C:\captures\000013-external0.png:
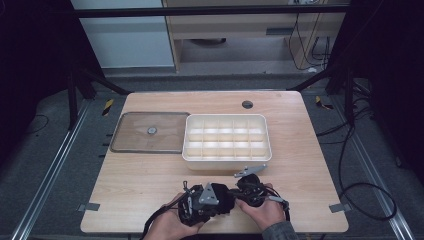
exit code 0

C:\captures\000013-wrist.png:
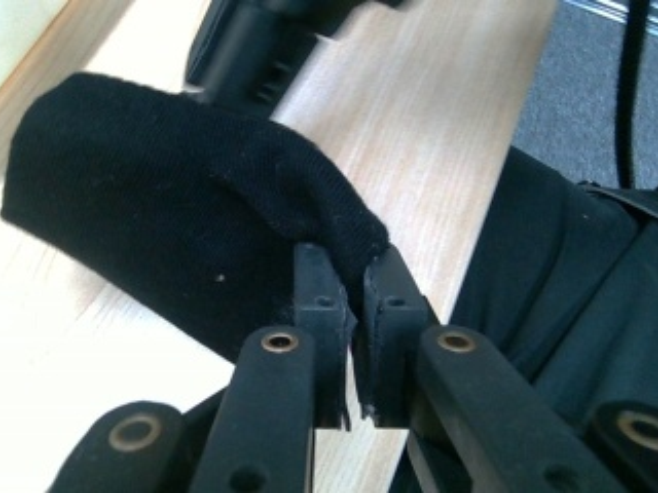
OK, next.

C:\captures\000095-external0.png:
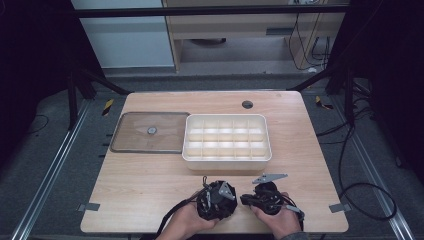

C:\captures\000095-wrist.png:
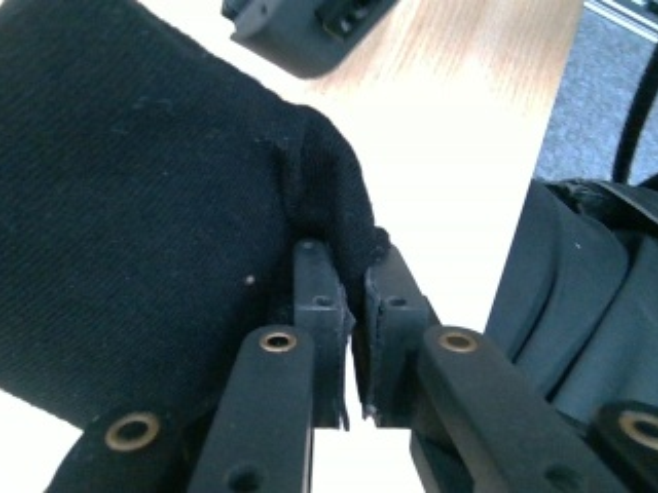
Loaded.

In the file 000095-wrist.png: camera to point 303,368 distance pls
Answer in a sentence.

The camera sees point 303,368 at a depth of 0.065 m.

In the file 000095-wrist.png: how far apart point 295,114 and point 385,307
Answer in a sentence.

Measured point to point, point 295,114 and point 385,307 are 0.044 m apart.

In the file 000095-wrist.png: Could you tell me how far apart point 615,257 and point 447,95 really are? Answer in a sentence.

Measured point to point, point 615,257 and point 447,95 are 0.148 m apart.

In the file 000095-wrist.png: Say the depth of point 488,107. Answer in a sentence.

The depth at point 488,107 is 0.150 m.

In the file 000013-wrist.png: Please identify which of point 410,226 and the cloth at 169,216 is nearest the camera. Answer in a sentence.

Weighing point 410,226 against the cloth at 169,216 for camera distance, the nearer is the cloth at 169,216.

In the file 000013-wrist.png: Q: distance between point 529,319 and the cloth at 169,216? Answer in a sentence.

The distance separating point 529,319 and the cloth at 169,216 is roughly 0.206 m.

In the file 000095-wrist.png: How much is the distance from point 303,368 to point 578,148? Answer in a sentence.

The direct distance between point 303,368 and point 578,148 works out to 0.963 m.

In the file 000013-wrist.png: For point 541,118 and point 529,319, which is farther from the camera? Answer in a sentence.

Of point 541,118 and point 529,319, the camera is farther from point 541,118.

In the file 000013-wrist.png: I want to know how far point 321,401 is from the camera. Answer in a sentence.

Relative to the camera, point 321,401 sits at a depth of 0.078 m.

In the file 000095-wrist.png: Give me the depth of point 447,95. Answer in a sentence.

Looking through the camera, point 447,95 is about 0.147 m away.

